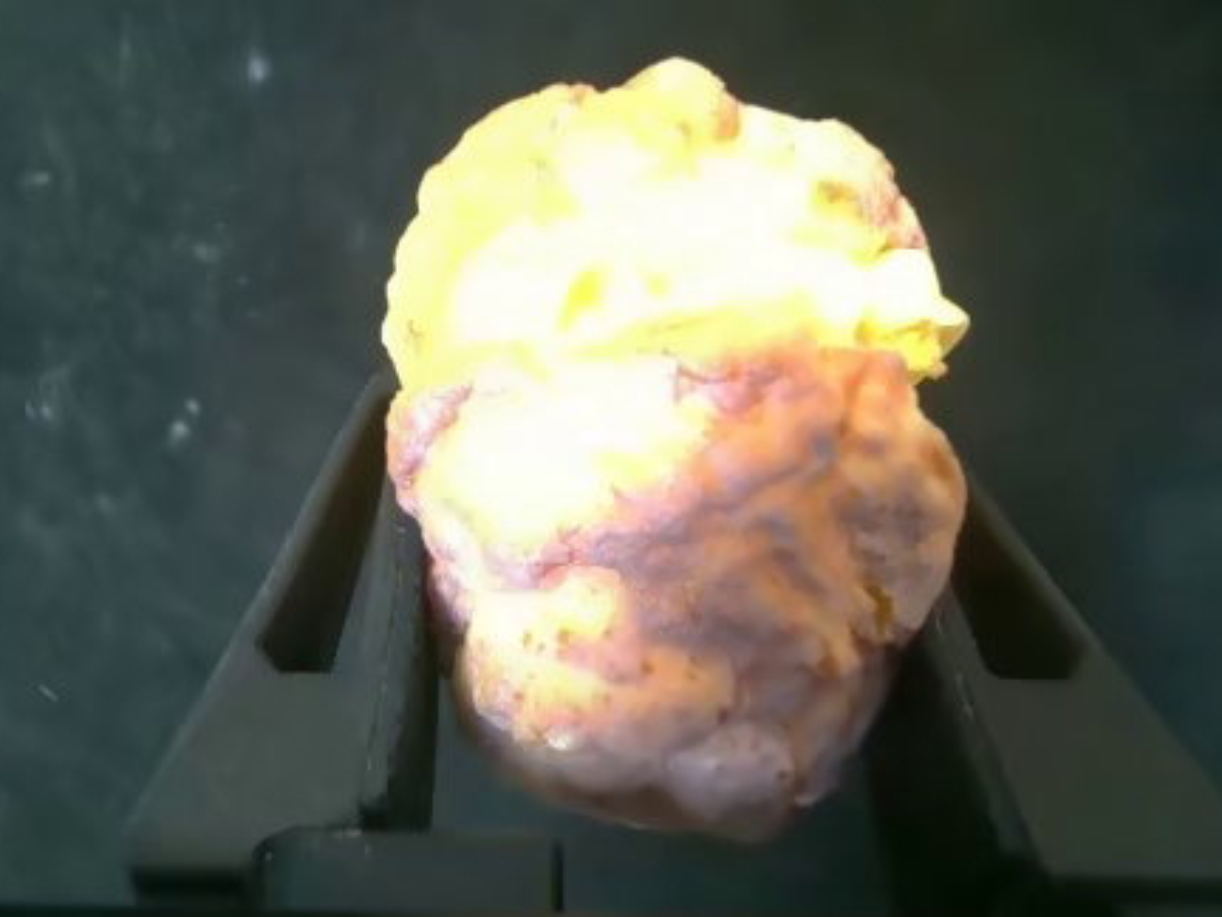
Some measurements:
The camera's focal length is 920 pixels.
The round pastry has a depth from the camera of 7.9cm.
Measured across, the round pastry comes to 5.2cm.
